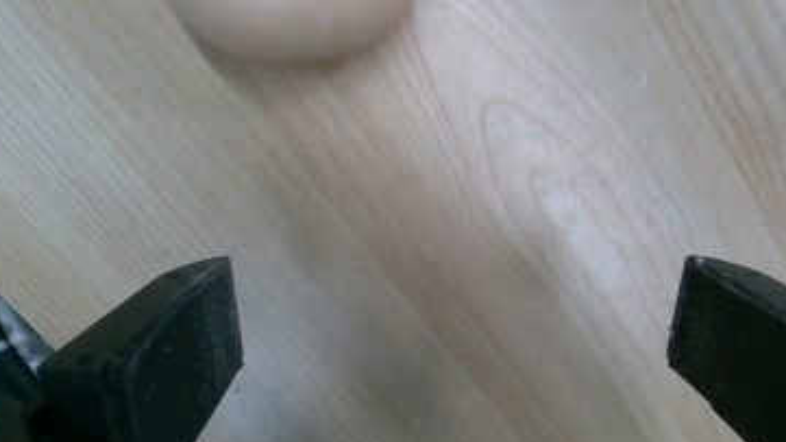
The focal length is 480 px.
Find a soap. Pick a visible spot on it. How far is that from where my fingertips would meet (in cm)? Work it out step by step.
Where the fingertips would meet: pixel (465, 288), depth ≈ 11.2 cm
Soap: pixel (292, 25), depth ≈ 10.4 cm
Ahead = object depth − fingertip depth = 10.4 − 11.2 = -0.8 cm
Right of the fingertips ≈ -3.9 cm
Down from the fingertips ≈ -5.9 cm
Total distance = √(ahead² + right² + down²) = √((-0.8)² + (-3.9)² + (-5.9)²) = 7.1 cm
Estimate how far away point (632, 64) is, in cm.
11.9
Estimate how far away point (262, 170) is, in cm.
11.8
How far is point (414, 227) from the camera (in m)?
0.123
